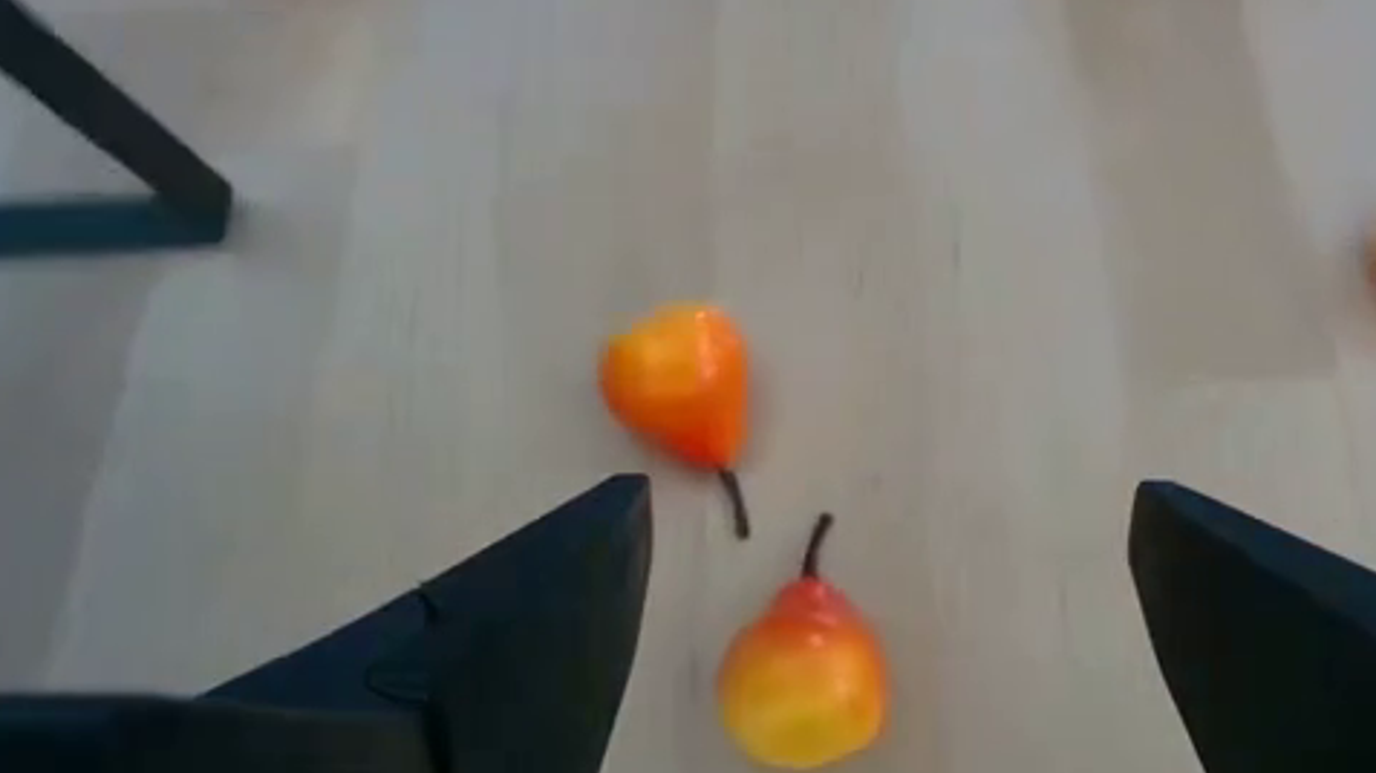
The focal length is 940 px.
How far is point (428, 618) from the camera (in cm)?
6.9
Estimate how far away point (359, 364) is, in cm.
21.9
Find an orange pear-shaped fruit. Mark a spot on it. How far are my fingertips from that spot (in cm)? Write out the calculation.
Where the fingertips would meet: pixel (887, 519), depth ≈ 11.0 cm
Orange pear-shaped fruit: pixel (803, 679), depth ≈ 16.3 cm
Ahead = object depth - fingertip depth = 16.3 - 11.0 = 5.3 cm
Right of the fingertips ≈ -1.0 cm
Down from the fingertips ≈ 3.8 cm
Distance = sqrt(ahead^2 + right^2 + down^2) = sqrt(5.3^2 + (-1.0)^2 + 3.8^2) = 6.6 cm
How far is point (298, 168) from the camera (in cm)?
24.2
